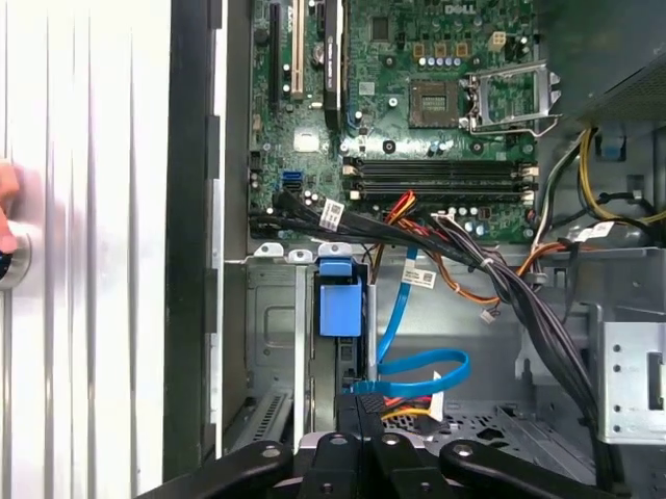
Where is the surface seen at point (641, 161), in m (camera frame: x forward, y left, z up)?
(0.358, -0.273, 0.081)

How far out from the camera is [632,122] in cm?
32.6

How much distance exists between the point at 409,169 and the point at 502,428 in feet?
0.72

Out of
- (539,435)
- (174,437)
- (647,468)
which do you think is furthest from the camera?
(539,435)

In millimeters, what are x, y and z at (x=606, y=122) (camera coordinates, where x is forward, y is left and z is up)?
(324, -219, 105)

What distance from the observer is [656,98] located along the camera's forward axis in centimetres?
28.0

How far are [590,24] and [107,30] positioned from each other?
0.40m

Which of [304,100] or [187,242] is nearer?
[187,242]

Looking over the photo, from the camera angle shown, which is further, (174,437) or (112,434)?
(112,434)

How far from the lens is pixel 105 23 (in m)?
0.38

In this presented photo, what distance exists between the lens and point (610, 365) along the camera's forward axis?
0.20 metres

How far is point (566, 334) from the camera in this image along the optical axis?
26.0cm

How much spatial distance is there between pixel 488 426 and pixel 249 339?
0.21m

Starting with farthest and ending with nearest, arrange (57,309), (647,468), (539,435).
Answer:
(57,309), (539,435), (647,468)

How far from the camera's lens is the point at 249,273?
1.206 feet

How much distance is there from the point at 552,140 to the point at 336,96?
20.4cm

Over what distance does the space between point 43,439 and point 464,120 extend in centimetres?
47.6

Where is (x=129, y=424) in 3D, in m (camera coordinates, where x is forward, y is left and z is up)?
(0.373, 0.183, -0.156)

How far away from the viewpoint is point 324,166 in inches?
13.97

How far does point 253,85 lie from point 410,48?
14.1 centimetres

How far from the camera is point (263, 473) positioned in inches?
3.93

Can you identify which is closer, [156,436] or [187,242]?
[187,242]

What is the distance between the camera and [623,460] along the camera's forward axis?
0.729 ft
